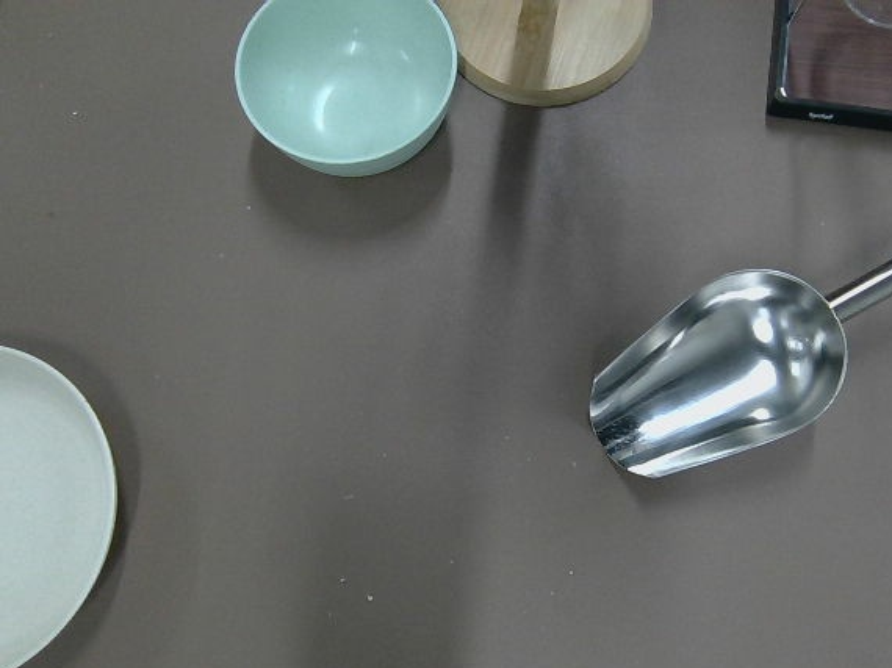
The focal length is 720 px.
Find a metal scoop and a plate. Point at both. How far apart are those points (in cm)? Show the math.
Metal scoop: at (739, 368), depth ≈ 42.4 cm
Plate: at (57, 470), depth ≈ 43.7 cm
Difference in the image plane ≈ 41.3 cm
Depth difference = 43.7 - 42.4 = 1.3 cm
Straight-line distance = √(difference in the image plane² + depth difference²) = √(41.3² + 1.3²) = 41.3 cm
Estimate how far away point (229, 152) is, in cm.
48.6
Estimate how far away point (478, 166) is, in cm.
48.1
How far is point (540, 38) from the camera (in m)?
0.49
